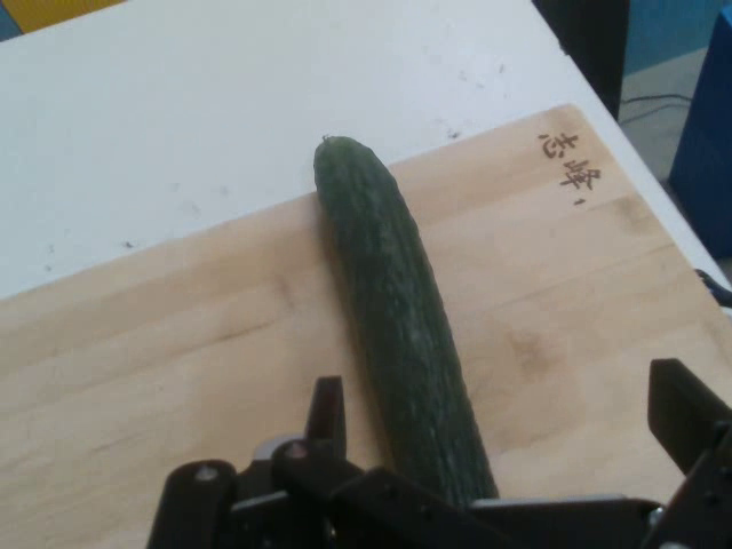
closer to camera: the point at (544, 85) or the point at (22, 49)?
point at (544, 85)
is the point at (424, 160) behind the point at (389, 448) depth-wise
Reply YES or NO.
YES.
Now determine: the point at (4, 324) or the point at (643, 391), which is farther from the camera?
point at (4, 324)
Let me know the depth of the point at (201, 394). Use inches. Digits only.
12.1
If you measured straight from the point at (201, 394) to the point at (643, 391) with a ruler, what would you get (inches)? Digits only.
7.4
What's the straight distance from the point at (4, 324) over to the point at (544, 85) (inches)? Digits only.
12.1
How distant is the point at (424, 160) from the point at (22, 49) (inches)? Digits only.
11.6
